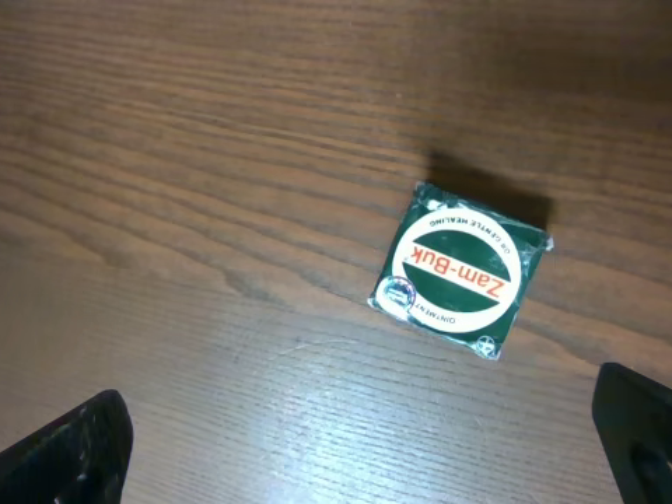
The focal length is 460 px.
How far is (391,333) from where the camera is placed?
234 mm

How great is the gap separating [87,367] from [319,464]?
156 millimetres

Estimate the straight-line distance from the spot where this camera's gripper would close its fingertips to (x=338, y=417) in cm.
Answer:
15.8

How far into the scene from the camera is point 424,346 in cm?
23.0

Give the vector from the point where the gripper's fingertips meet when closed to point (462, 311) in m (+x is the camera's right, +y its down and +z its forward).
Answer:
(0.054, -0.008, 0.105)

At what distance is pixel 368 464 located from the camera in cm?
24.0

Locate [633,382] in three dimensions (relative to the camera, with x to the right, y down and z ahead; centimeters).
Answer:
(5.4, 2.4, 8.1)

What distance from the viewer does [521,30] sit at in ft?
0.70

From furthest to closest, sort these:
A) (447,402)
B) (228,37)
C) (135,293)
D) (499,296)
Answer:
(135,293) → (228,37) → (447,402) → (499,296)

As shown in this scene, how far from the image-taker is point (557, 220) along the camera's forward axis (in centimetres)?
21.2

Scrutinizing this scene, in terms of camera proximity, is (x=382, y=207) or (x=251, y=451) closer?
(x=382, y=207)

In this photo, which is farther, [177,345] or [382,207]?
[177,345]

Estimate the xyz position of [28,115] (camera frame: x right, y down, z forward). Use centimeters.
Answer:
(-19.3, -8.6, 28.7)

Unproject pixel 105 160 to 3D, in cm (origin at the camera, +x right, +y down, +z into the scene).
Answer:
(-13.8, -5.5, 27.4)

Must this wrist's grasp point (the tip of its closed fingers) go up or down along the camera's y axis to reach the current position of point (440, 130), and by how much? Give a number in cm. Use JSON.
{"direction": "up", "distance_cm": 9.5}

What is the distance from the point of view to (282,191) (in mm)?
247

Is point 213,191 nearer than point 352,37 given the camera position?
No

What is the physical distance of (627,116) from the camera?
202 mm

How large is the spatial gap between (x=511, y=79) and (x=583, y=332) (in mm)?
125

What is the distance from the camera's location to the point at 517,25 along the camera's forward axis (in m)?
0.21

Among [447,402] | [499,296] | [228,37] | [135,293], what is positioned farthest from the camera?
[135,293]

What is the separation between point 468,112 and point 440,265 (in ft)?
0.26

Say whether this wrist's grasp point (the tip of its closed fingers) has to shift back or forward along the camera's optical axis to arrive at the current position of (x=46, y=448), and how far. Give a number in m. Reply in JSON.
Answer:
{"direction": "back", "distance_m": 0.023}

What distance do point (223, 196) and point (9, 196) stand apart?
0.498 ft

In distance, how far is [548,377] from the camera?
0.707ft

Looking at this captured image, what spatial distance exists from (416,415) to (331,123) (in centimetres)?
15.7

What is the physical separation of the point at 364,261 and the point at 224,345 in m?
0.09
